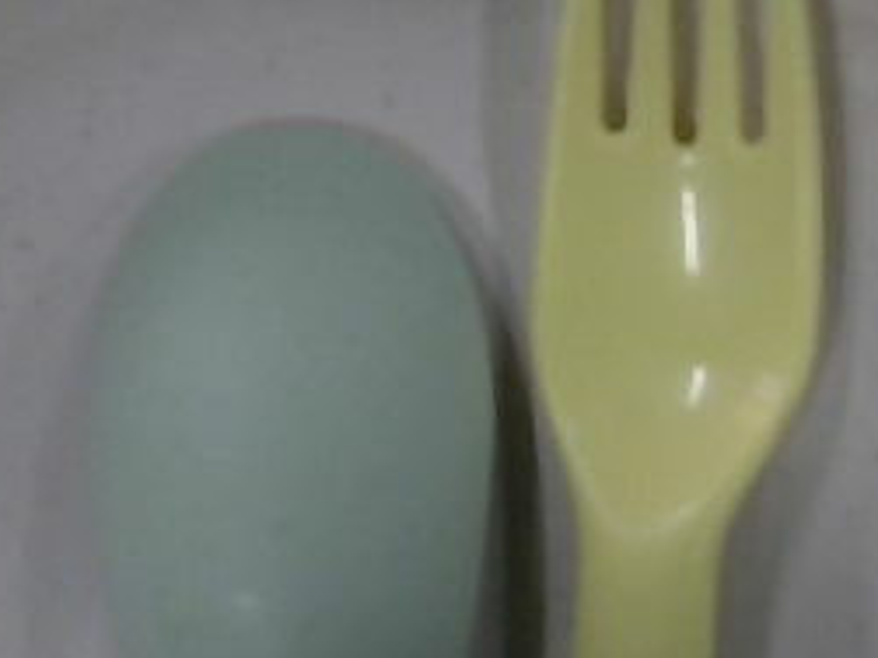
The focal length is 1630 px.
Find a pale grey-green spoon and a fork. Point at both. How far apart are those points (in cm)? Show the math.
Pale grey-green spoon: at (295, 498), depth ~ 13.9 cm
Fork: at (673, 463), depth ~ 14.2 cm
Difference across the image ~ 3.2 cm
Depth difference = 14.2 - 13.9 = 0.3 cm
Straight-line distance = sqrt(difference across the image**2 + depth difference**2) = sqrt(3.2**2 + 0.3**2) = 3.2 cm
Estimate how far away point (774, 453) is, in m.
0.151
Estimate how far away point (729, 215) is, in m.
0.138
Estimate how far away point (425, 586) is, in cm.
14.3
